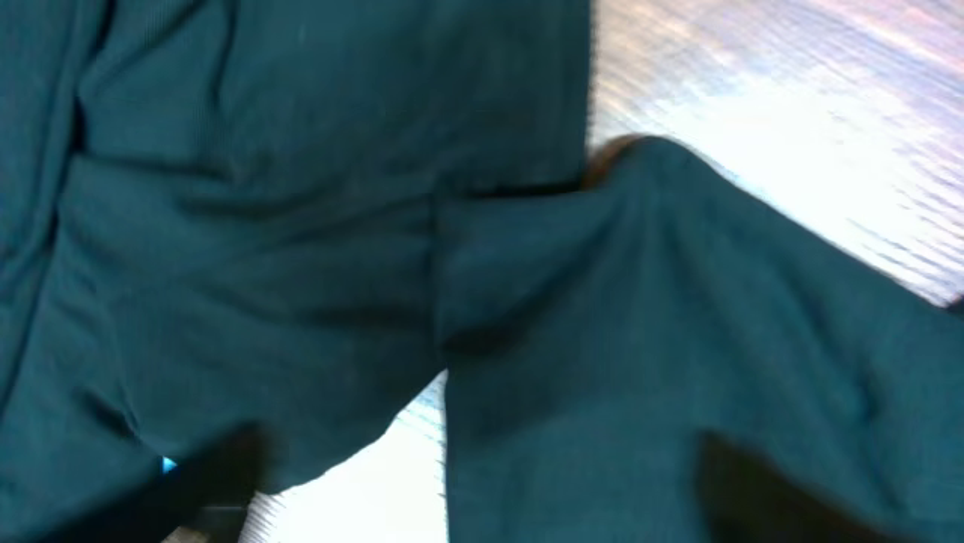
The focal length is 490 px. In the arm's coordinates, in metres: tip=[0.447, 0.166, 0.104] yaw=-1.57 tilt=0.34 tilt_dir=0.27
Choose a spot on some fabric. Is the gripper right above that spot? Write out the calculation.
Fabric: pixel (303, 233)
Where the gripper would land: (506, 323)
Error right in the picture ≈ -0.077 m
Error up in the picture ≈ 0.037 m
Picture right, in the arm's axes = (cos(yaw), sin(yaw)) = (cos(-1.57), sin(-1.57)) = (0.001, -1.000)
Picture up, in the arm's axes = (-sin(yaw), cos(yaw)) = (1.000, 0.001)
Move = error right × picture right + error up × picture up = -0.077 × (0.001, -1.000) + 0.037 × (1.000, 0.001) = (0.037, 0.077) m
New position = tip + move = (0.447, 0.166) + (0.037, 0.077) = (0.484, 0.243) m
Length of the move = √(0.037² + 0.077²) = 0.085 m
Lined up (within 0.02 m)? 0.085 ≥ 0.02, so no
